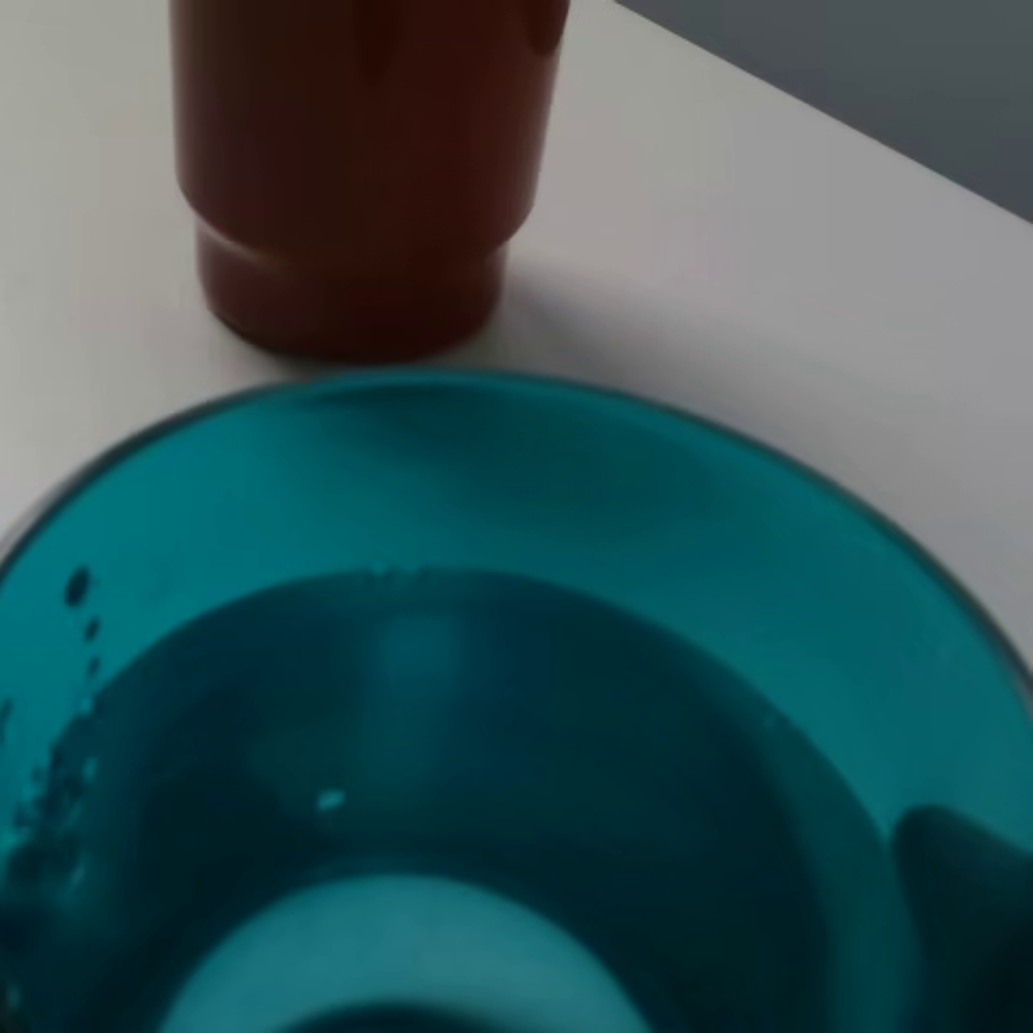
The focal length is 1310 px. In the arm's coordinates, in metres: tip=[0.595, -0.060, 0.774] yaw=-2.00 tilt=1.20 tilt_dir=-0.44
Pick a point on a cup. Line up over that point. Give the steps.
Cup: at (360, 138)
Where the gripper would land: below the picture
Offset right in the picture ≈ 0.004 m
Offset up in the picture ≈ 0.157 m
Picture right, in the arm's axes = (cos(yaw), sin(yaw)) = (cos(-2.00), sin(-2.00)) = (-0.416, -0.909)
Picture up, in the arm's axes = (-sin(yaw), cos(yaw)) = (0.909, -0.416)
Move = offset right × picture right + offset up × picture up = 0.004 × (-0.416, -0.909) + 0.157 × (0.909, -0.416) = (0.141, -0.069) m
Target = tip + move = (0.595, -0.060) + (0.141, -0.069) = (0.736, -0.129) m
Distance to move = √(0.141² + (-0.069)²) = 0.157 m
Lined up already (within 0.02 m)? 0.157 ≥ 0.02, so no
